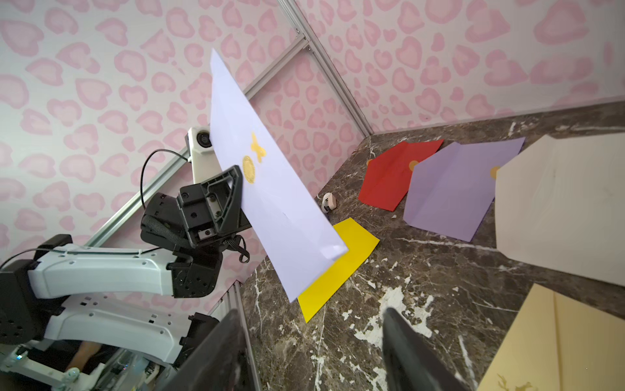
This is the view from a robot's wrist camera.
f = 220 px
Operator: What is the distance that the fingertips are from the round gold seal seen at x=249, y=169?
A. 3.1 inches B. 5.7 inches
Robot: B
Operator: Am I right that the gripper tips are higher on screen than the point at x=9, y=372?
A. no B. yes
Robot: B
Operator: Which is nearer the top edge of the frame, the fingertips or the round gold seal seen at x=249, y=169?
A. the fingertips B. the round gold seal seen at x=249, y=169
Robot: B
